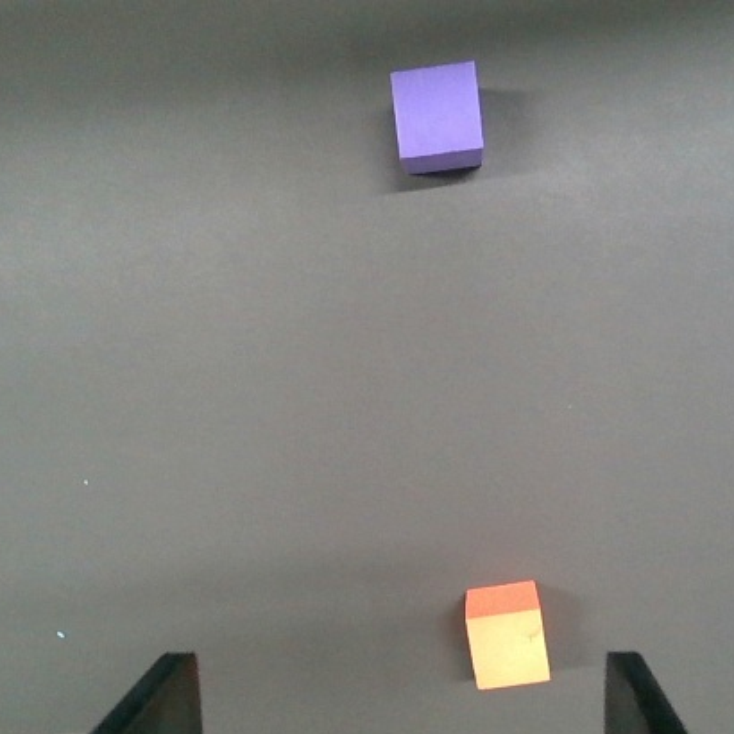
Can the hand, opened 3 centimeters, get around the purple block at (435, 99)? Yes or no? no
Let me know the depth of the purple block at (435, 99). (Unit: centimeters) 50.8
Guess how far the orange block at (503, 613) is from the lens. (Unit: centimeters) 57.8
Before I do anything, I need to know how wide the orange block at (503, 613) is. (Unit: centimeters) 6.1
